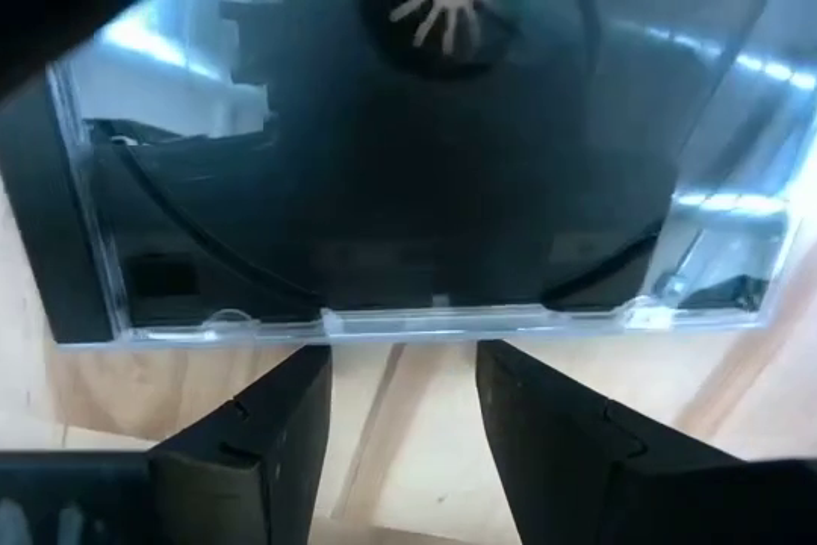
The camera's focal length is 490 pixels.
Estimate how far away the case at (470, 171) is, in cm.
9.9
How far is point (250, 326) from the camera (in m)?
0.114
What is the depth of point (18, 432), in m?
0.120
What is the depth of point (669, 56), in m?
0.095
